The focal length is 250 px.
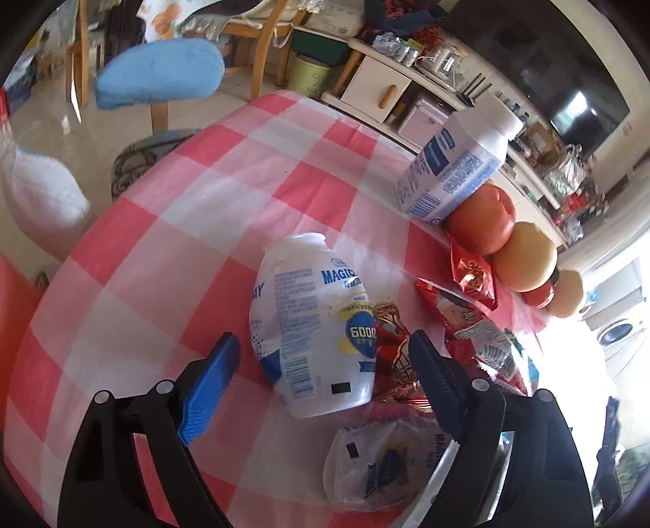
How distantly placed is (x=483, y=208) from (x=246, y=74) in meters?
1.61

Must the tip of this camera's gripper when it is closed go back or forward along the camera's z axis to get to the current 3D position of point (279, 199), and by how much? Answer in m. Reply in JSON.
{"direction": "forward", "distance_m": 0.039}

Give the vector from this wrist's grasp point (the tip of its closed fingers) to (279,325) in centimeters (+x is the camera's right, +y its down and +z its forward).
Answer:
(-1.9, -1.1, -3.0)

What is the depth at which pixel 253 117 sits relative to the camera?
0.692 ft

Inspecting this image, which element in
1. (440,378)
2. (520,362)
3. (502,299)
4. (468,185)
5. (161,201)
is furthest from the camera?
(502,299)

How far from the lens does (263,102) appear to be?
0.23m

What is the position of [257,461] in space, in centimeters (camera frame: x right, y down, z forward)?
(-3.3, 9.3, 9.1)

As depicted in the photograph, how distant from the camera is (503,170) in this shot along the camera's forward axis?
1006 mm

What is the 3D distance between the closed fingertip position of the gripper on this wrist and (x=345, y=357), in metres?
0.04

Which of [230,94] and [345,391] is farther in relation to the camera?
[230,94]

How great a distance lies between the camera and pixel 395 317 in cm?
14.4

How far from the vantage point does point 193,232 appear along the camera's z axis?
0.13 meters

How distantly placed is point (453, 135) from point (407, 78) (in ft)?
3.48

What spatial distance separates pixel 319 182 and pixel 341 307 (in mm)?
127

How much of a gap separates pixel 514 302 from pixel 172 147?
62.0 centimetres

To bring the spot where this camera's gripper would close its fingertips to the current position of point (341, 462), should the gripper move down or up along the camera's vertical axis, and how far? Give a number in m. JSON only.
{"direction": "down", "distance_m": 0.053}

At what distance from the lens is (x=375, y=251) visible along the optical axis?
0.591 feet

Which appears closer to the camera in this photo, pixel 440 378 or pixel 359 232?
pixel 440 378

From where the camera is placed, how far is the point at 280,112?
0.760 ft

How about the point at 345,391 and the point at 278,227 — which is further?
the point at 278,227

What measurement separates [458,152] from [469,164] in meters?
0.01

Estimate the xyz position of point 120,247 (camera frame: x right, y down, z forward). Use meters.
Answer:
(-0.122, -0.012, 0.110)

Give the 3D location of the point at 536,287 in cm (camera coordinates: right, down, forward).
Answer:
(24.0, 2.2, 21.0)

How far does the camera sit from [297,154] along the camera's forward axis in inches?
7.96

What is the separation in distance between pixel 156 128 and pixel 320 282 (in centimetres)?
55.7

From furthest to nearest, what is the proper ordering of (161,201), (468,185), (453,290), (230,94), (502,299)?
(230,94), (502,299), (453,290), (468,185), (161,201)

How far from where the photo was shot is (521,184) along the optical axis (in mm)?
1034
